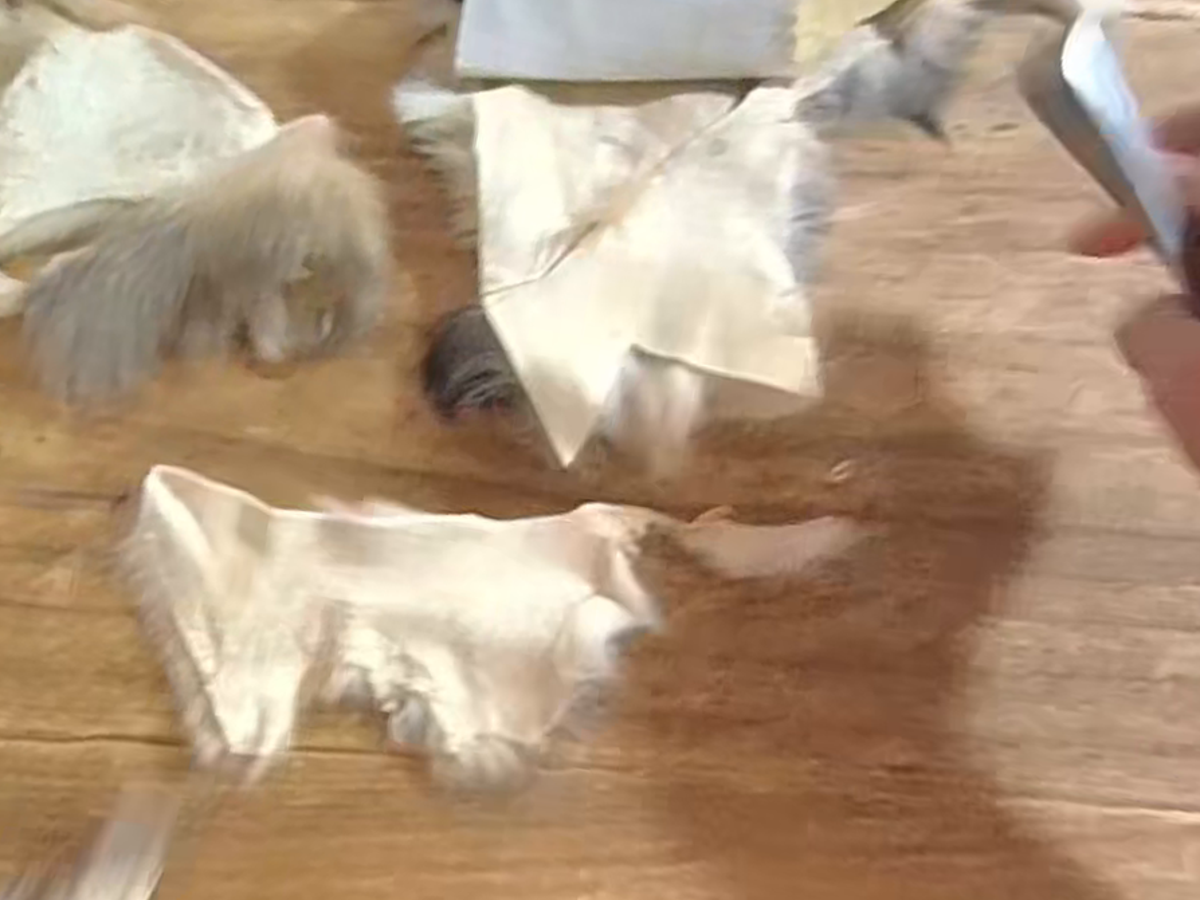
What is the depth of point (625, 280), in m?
0.326
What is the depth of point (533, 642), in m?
0.298
